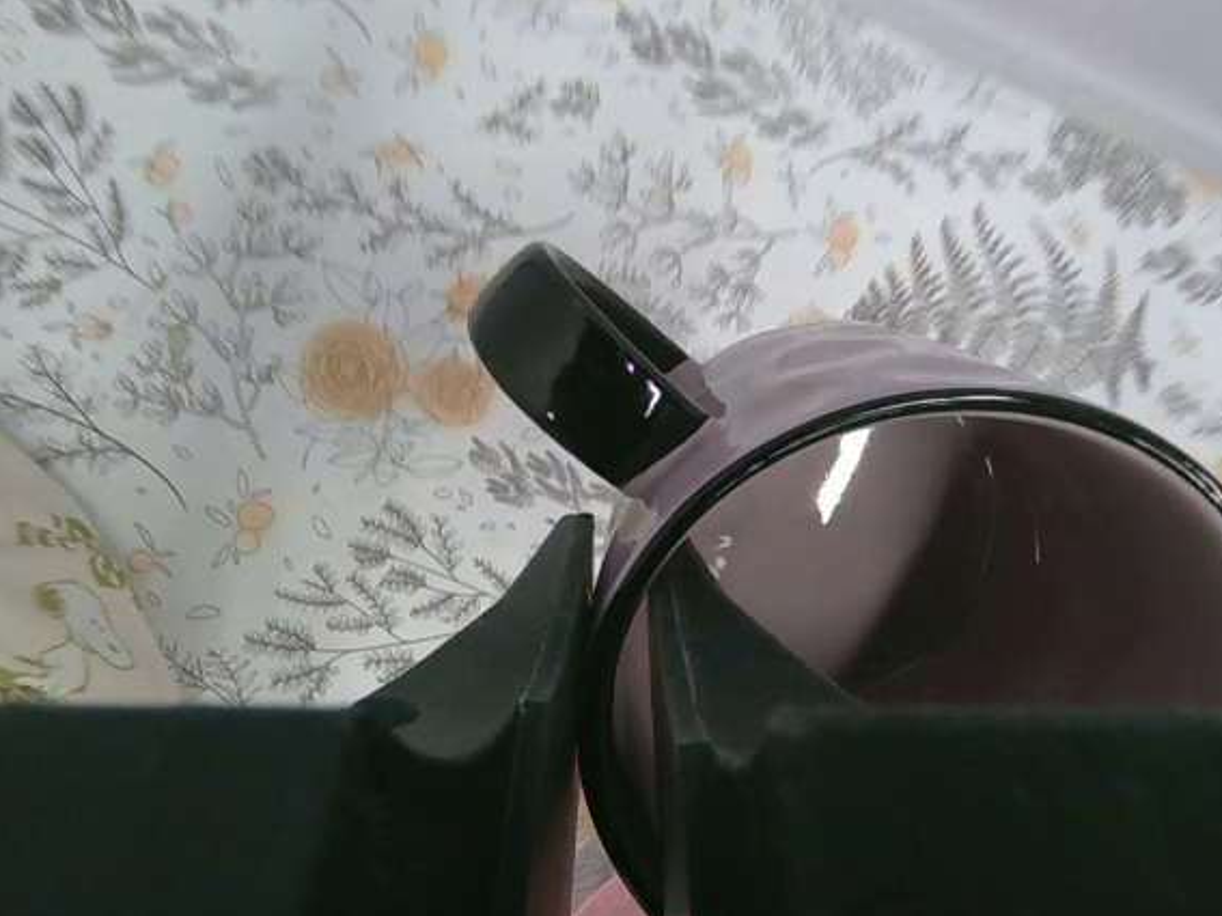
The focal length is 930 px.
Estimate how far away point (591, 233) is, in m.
0.390
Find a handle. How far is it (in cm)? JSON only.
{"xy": [578, 356], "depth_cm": 10.8}
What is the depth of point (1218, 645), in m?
0.119
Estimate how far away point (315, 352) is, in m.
0.358
